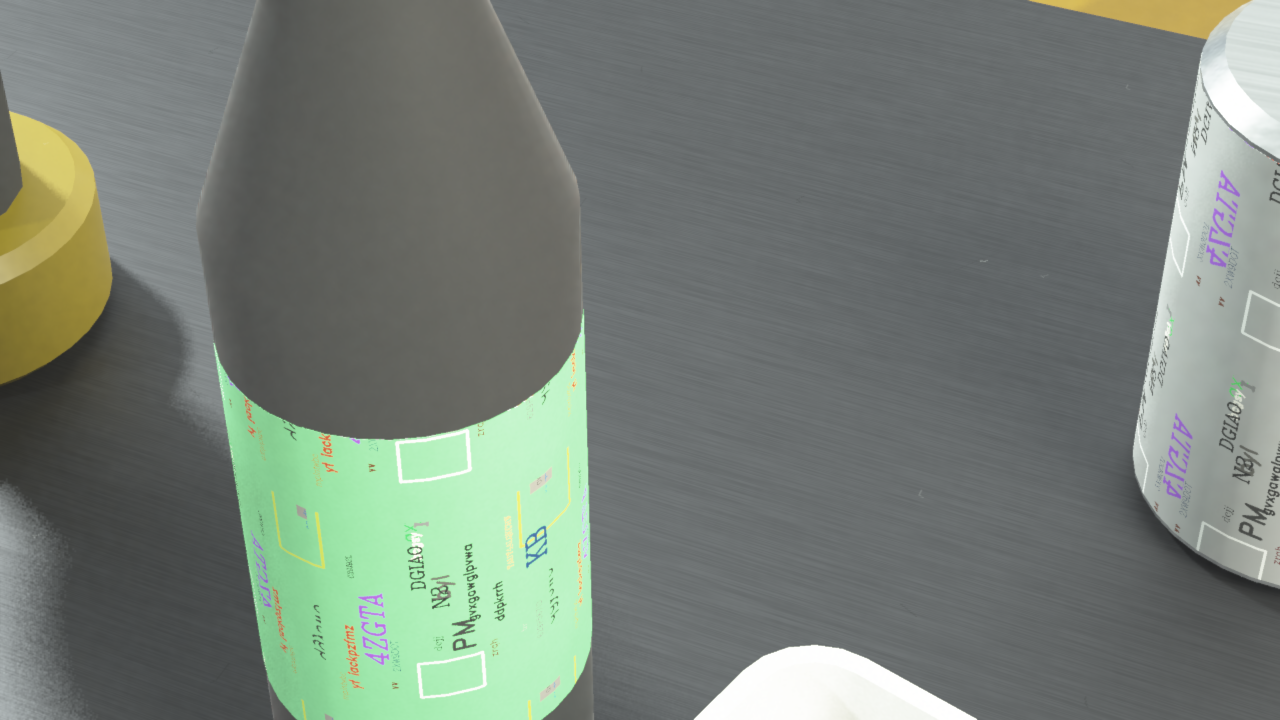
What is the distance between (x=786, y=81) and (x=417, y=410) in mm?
305

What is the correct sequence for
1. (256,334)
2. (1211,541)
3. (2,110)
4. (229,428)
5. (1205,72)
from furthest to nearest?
(2,110), (1211,541), (1205,72), (229,428), (256,334)

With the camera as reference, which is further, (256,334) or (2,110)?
(2,110)

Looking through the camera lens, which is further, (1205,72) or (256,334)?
(1205,72)

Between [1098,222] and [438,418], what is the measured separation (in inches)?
10.94

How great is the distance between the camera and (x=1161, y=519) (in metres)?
0.510

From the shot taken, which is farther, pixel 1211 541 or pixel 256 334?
pixel 1211 541

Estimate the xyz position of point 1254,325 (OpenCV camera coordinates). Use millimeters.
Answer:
(119, -7, 461)

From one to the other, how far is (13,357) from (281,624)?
0.167 metres

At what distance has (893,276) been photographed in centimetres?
58.2

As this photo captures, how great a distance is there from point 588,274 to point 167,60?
0.151 m

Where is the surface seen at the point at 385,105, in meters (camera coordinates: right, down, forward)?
(-0.036, -0.036, 0.340)

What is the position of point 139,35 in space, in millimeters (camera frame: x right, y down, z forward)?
(-140, -91, 666)

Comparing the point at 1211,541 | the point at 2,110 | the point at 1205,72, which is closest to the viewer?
the point at 1205,72

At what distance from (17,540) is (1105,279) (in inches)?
10.34

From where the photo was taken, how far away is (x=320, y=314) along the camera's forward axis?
352 mm

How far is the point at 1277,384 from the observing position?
46.4 centimetres

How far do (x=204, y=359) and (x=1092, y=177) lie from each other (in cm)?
22.9

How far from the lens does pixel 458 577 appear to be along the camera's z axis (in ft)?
1.273

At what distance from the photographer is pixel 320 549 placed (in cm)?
38.5

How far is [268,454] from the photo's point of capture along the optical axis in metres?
0.378

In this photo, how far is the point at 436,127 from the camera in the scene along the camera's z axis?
1.127 feet

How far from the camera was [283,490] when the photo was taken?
1.250ft
